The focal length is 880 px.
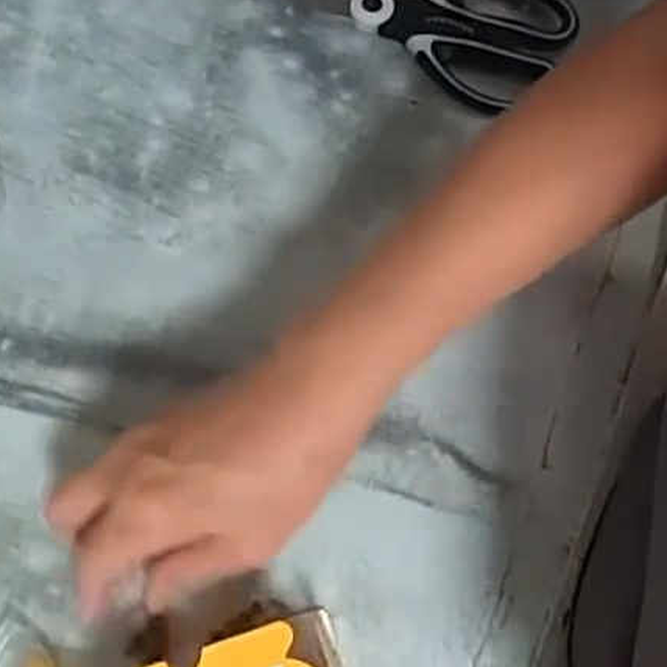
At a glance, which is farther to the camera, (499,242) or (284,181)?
(284,181)

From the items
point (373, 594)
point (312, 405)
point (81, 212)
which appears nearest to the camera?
point (312, 405)

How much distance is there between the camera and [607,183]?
13.40 inches

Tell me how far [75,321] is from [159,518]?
0.138m

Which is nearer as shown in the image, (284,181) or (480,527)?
(480,527)

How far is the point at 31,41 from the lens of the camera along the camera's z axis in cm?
47.1

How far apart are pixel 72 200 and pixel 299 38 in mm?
156

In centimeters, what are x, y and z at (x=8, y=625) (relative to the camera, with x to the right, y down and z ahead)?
(-13.8, 12.2, 38.7)

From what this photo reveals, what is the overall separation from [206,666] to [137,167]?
0.241m

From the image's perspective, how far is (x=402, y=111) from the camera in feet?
1.538

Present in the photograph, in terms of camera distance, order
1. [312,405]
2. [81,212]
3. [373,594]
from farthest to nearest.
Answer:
[81,212] > [373,594] > [312,405]

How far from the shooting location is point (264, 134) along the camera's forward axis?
1.522ft

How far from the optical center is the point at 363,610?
15.80 inches

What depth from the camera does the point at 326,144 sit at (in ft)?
1.509

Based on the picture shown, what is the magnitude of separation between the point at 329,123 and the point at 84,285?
0.153 meters

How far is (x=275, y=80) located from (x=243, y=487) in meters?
0.240

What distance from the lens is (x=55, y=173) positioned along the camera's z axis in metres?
0.451

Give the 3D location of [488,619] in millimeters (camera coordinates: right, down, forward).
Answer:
(67, 122, 402)

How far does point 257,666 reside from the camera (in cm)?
35.9

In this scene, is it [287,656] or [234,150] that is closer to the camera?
[287,656]

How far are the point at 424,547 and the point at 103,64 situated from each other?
301 mm

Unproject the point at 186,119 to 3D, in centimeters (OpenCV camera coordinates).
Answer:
(-8.0, -11.6, 46.4)

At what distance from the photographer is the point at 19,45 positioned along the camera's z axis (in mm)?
471
